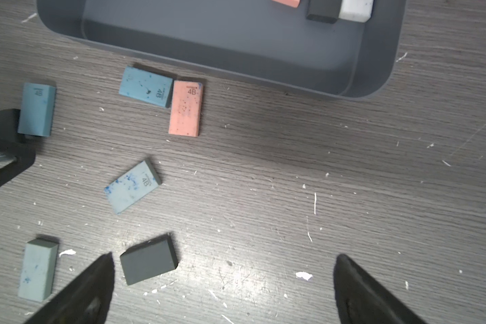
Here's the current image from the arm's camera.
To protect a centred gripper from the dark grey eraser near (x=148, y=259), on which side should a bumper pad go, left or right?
left

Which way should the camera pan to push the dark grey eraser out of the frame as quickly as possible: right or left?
right

